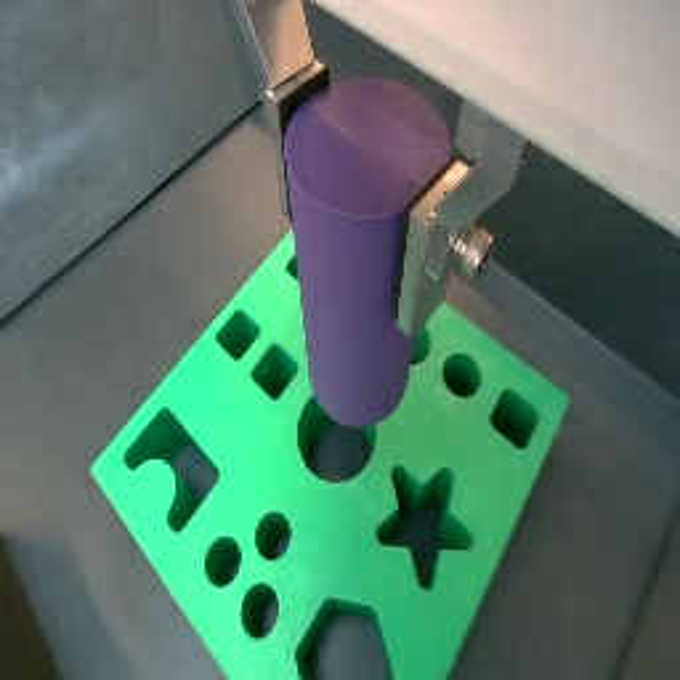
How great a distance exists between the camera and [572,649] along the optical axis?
0.259 metres

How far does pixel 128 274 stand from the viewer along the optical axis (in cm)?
41.3

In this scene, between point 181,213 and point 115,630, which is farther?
point 181,213

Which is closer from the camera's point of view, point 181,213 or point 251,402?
point 251,402

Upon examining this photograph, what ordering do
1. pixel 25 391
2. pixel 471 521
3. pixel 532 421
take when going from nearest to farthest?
pixel 471 521 → pixel 532 421 → pixel 25 391

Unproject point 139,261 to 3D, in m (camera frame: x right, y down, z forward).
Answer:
(-0.196, -0.060, 0.420)

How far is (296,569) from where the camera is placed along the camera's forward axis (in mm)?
242

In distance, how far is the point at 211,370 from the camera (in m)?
0.302

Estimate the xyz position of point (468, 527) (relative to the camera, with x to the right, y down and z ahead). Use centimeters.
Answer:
(8.1, 8.4, 24.6)

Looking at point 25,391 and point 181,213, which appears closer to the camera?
point 25,391

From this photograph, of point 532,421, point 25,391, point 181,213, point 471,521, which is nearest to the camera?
point 471,521

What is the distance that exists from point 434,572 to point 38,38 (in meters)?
0.503

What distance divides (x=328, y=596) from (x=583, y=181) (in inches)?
10.80

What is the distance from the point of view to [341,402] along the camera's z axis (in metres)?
0.179

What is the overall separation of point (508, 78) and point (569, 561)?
28.8cm

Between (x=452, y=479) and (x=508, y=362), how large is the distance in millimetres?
78

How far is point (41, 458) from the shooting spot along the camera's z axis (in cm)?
33.6

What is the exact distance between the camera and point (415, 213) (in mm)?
106

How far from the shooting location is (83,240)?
42.6 centimetres

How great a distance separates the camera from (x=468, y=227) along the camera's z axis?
0.352 feet

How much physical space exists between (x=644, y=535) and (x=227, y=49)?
54.4cm

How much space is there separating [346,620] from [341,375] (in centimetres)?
16.3

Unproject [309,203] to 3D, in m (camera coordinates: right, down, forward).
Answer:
(-0.006, -0.028, 0.114)
